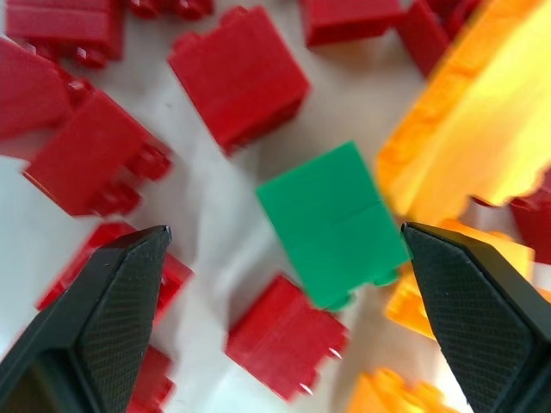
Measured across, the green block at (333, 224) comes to 2.9 centimetres.
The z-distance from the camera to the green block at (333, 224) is 9.1 centimetres.
